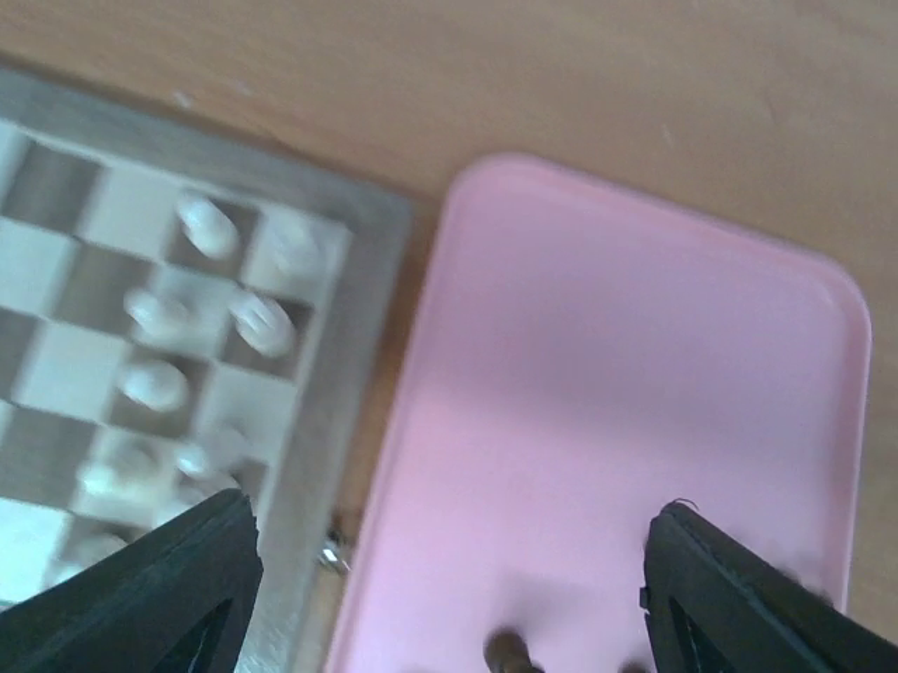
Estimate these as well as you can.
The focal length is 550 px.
Forward gap along the gripper's pointing direction between gripper tips and the pink tray at pixel <622, 354>? A rough figure will do. Write numbers in words.

one hundred fifty-eight millimetres

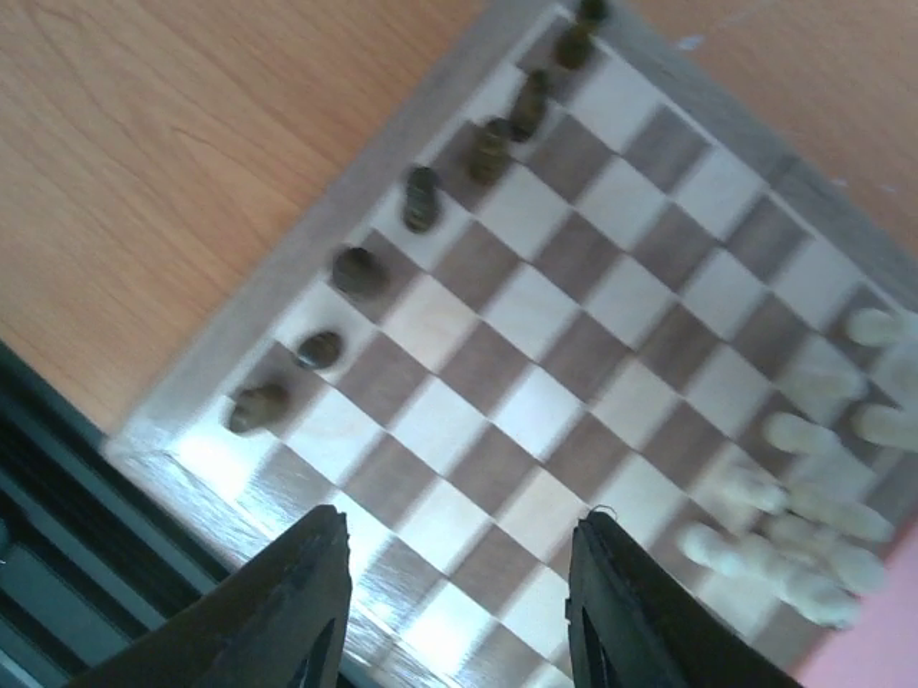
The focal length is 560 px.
Forward gap along the gripper's pointing direction between gripper tips and the dark pawn at pixel <263, 404>? A rough figure will do. Write numbers in words.

ninety-nine millimetres

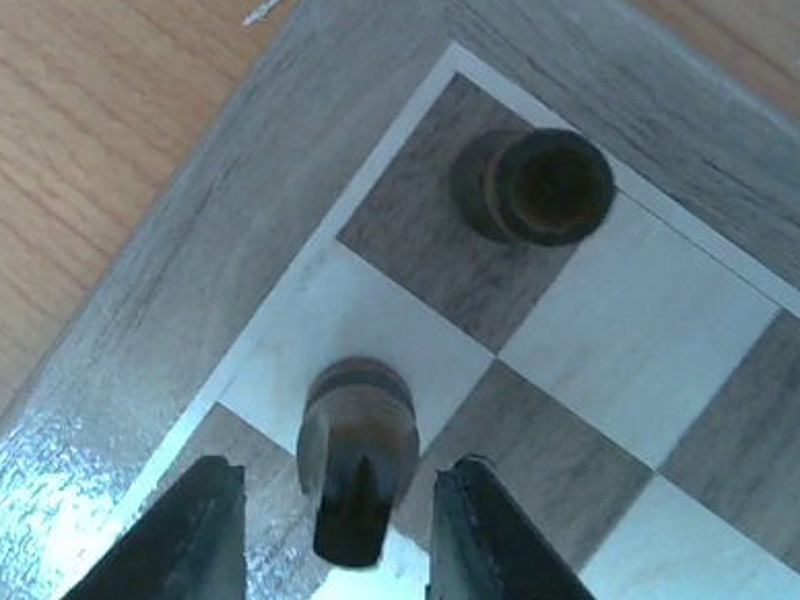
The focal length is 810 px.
Forward gap along the gripper's pointing direction between gripper tips and the board at pixel <732, 394>? A rough figure will do. Write numbers in words.

twenty-six millimetres

